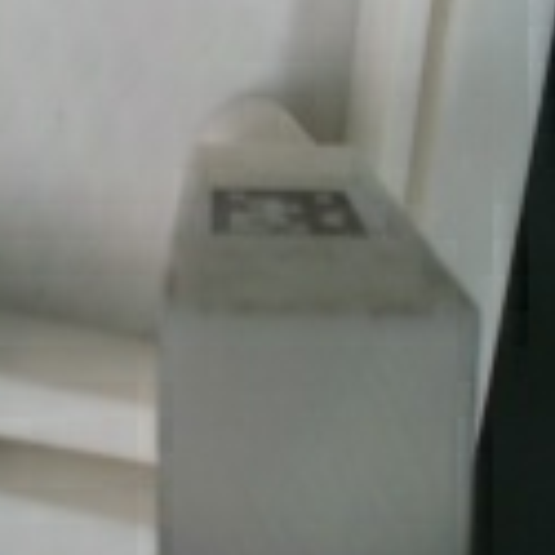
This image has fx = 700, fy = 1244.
<question>Estimate depth: pixel (x=6, y=419).</question>
<answer>13.4 cm.</answer>
<question>Compared to pixel (x=144, y=512), how much farther from the lens is pixel (x=526, y=352)?</question>
<answer>4.2 cm.</answer>
<question>what depth is pixel (x=219, y=51) at</question>
<answer>15.6 cm.</answer>
